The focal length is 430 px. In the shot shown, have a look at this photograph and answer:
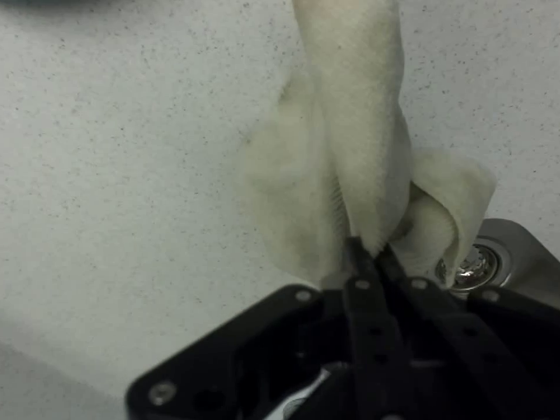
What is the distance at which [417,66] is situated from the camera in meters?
0.307

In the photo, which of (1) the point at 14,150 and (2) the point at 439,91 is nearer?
(2) the point at 439,91

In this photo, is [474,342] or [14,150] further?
[14,150]

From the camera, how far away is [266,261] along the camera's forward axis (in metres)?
0.406

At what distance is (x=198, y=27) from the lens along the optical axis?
0.301 meters

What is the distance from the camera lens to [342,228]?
17.8 centimetres

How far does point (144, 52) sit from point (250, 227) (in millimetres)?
167

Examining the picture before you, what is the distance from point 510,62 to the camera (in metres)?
0.303

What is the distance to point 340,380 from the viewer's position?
3.59 inches

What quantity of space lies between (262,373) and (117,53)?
0.929ft

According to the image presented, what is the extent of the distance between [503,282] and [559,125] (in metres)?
0.159

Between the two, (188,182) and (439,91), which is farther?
(188,182)

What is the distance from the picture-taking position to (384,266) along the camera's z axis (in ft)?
0.466

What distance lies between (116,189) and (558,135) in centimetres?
36.3

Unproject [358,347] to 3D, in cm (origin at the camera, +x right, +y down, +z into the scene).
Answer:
(1.7, 3.0, 9.3)

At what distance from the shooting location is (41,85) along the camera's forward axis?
0.329 m

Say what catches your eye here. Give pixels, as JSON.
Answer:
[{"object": "cloth", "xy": [356, 98]}]

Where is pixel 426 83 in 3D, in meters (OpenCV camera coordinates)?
(0.107, -0.093, 0.313)
